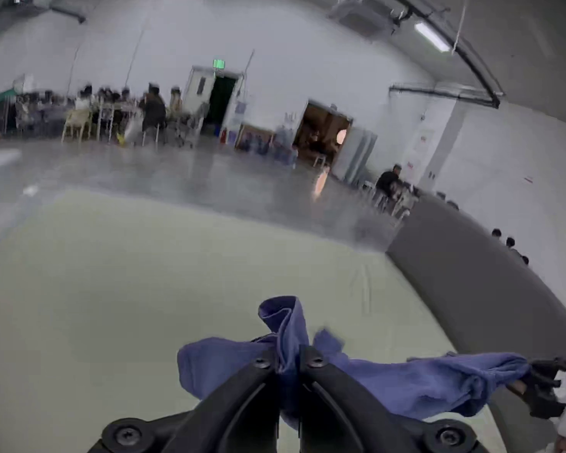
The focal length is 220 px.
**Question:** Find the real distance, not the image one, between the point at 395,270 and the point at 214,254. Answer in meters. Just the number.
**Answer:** 1.01

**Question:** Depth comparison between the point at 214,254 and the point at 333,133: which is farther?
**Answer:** point at 333,133

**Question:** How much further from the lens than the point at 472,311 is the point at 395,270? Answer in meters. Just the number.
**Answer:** 0.49

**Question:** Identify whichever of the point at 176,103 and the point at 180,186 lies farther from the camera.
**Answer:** point at 176,103

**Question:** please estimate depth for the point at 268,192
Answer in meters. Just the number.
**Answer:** 3.30

